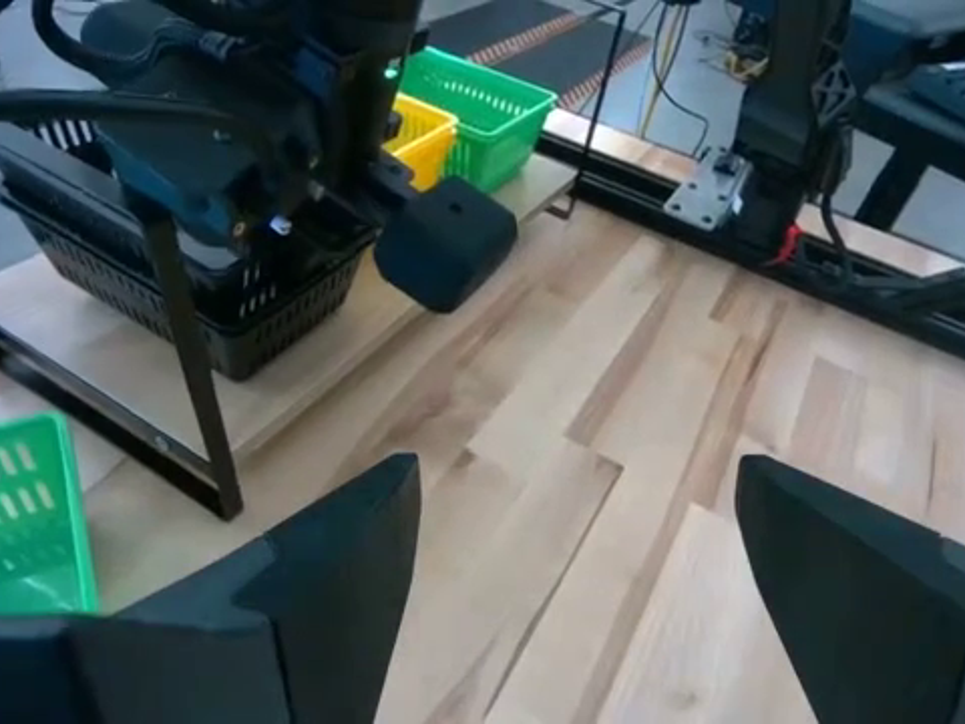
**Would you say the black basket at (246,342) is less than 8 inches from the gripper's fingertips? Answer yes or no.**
No.

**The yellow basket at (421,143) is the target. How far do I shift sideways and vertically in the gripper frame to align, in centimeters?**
Left 7.9 centimeters, up 4.8 centimeters.

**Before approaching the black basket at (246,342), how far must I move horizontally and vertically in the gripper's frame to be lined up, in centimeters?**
Left 14.8 centimeters, down 4.2 centimeters.

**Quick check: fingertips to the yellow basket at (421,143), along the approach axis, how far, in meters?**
Approx. 0.362 meters.

